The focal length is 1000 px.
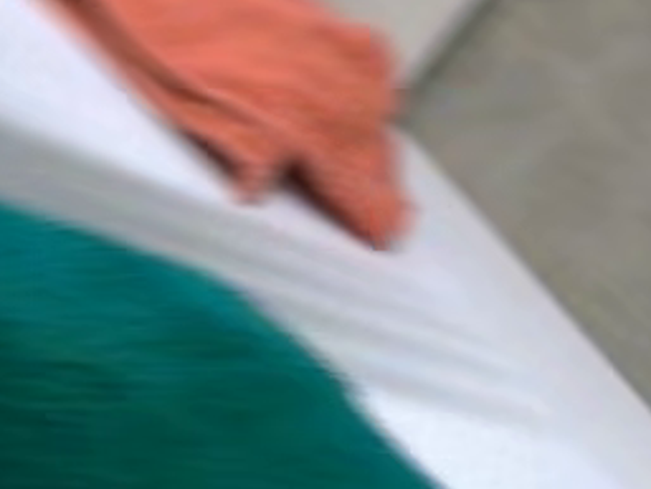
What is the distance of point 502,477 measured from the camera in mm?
399

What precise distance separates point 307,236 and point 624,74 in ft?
1.263

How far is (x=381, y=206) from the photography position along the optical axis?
0.506 m

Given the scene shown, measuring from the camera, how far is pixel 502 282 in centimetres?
66.9

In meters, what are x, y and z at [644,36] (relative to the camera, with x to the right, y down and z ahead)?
(0.243, -0.158, 0.745)

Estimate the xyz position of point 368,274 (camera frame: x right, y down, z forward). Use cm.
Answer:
(2.1, 1.5, 48.9)

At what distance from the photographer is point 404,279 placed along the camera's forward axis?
0.521 meters

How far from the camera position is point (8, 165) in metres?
0.358

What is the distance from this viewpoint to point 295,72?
507 mm

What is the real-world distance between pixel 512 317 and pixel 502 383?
0.411ft

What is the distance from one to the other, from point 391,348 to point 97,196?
0.142 meters

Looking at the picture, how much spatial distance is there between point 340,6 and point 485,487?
0.511m

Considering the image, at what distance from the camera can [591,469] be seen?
1.583 feet

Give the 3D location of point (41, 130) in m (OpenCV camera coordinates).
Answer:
(-0.111, -0.045, 0.394)

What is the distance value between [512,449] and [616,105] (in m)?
0.394

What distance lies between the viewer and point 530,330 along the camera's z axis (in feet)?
2.032

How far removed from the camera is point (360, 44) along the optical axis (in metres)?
0.550
